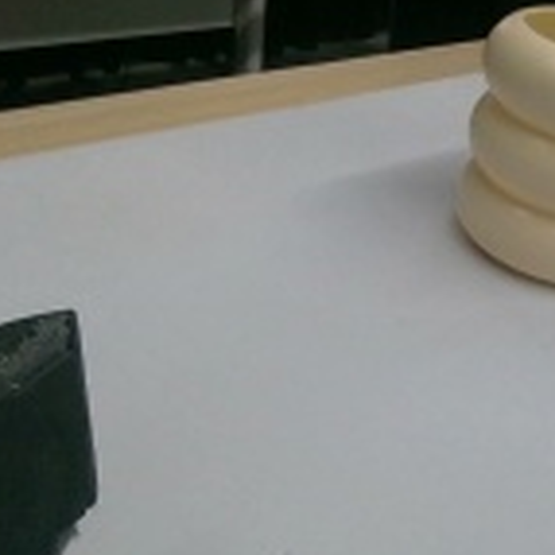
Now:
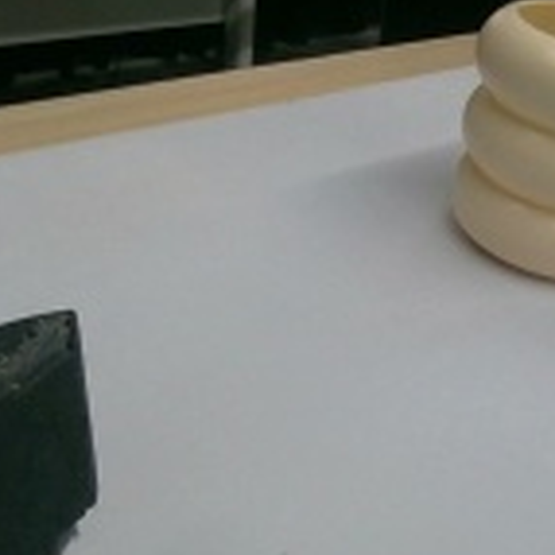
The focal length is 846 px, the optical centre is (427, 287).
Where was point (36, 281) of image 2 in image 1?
[42, 282]
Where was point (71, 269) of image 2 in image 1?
[77, 271]
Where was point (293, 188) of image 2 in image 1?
[300, 192]
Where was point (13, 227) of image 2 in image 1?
[24, 228]
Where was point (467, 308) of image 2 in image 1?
[472, 313]
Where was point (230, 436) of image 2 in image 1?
[236, 437]
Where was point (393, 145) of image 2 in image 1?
[400, 151]
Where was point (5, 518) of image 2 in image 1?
on the gripper
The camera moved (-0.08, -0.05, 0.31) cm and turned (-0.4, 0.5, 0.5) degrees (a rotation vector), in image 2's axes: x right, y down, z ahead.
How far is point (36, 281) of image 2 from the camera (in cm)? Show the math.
Match in image 1: (42, 282)
Lens distortion: small
Corrected for the turn = (42, 282) rotated by (0.4, -0.5, -0.5) degrees = (33, 279)
Parallax in x = 33 - 36 = -3 px, too small to triangulate
Depth ≈ 30.9 cm
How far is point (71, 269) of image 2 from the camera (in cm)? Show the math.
Match in image 1: (77, 271)
Lens distortion: small
Corrected for the turn = (77, 271) rotated by (0.4, -0.5, -0.5) degrees = (68, 268)
Parallax in x = 68 - 71 = -3 px, too small to triangulate
Depth ≈ 31.8 cm
